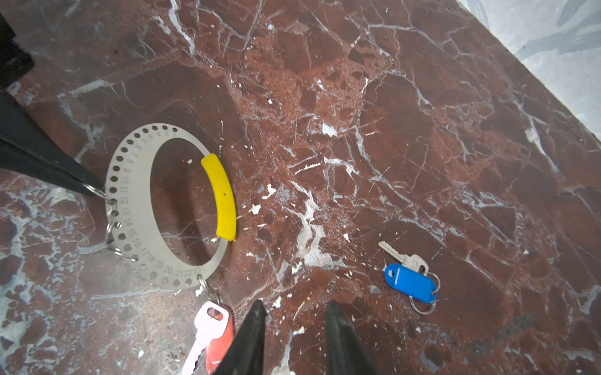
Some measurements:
The red-orange key is the target. Which way does the blue tag have to move in the image to reach it, right or left?
Answer:
left
Which vertical direction in the frame gets the blue tag over to the red-orange key?
Answer:
down
